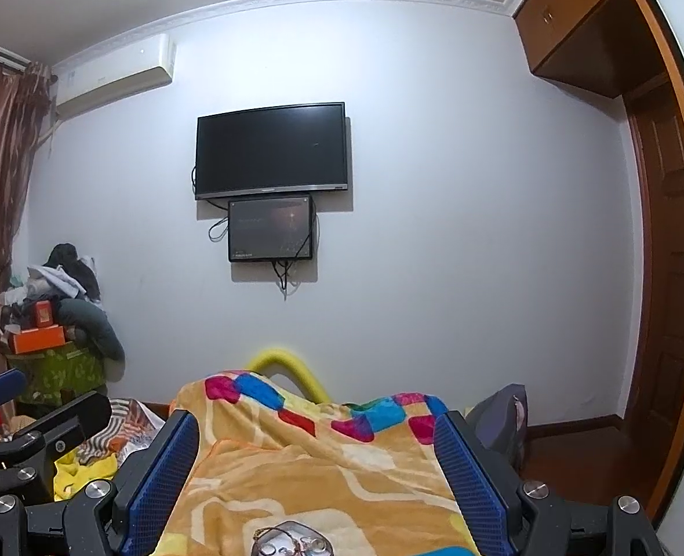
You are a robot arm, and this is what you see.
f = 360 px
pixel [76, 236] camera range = 1.7 m
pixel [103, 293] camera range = 1.7 m
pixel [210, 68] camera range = 1.7 m
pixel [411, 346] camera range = 1.7 m
